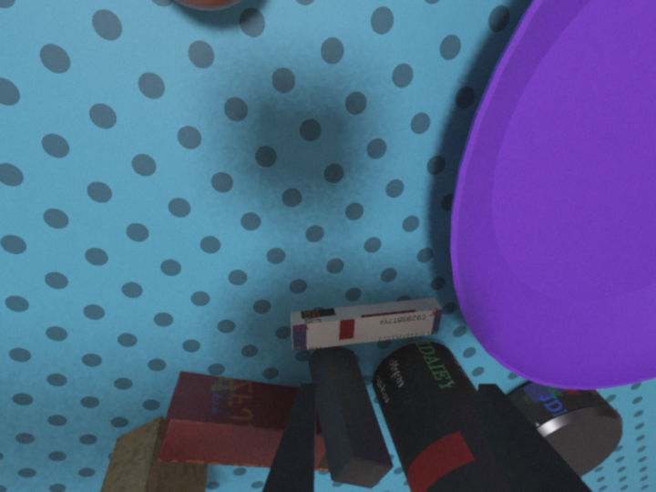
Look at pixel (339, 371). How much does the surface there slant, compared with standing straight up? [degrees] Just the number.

0

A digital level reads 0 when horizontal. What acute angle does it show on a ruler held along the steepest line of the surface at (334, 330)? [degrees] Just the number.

0

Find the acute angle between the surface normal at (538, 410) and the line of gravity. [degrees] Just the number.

90

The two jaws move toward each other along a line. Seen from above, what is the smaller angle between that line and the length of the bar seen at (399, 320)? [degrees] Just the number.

1

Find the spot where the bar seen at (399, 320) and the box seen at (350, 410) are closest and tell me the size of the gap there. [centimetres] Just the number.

0.3

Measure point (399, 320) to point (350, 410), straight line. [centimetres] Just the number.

5.3

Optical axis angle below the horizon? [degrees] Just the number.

59

